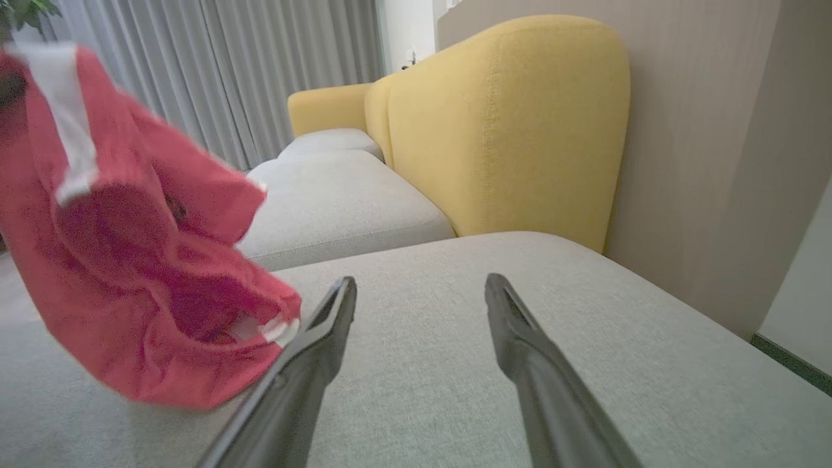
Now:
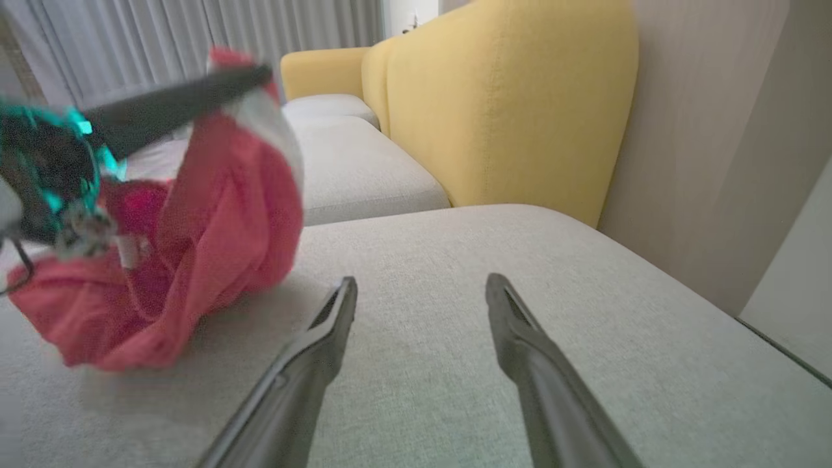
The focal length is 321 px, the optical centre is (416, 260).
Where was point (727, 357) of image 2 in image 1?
[742, 387]
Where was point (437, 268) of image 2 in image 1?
[440, 303]
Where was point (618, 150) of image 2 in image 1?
[618, 172]
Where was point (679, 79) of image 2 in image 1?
[672, 101]
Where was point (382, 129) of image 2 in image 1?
[386, 160]
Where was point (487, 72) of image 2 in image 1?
[482, 106]
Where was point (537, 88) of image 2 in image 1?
[532, 118]
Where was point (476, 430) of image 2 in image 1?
out of view
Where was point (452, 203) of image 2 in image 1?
[457, 232]
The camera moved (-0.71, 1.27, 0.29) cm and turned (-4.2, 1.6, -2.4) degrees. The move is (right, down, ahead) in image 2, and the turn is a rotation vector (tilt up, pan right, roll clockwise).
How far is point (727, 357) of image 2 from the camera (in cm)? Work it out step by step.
In image 1: (742, 387)
Lens distortion: too large to triangulate
Depth by eye ≈ 23.0 cm
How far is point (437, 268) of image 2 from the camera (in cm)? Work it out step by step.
In image 1: (440, 303)
Lens distortion: small
Without the rotation = (440, 303) rotated by (4.2, -1.6, 2.4) degrees = (430, 280)
Parallax in y = 280 - 268 = 12 px
Pixels from centre = 280 - 260 = 20 px
Depth = (focal length * move down - pixels from centre * move ahead) / parallax = (321 * 1.27 - 20 * 0.29) / 12 = (407.67 - 5.8) / 12 = 401.87 / 12 = 33.5 cm
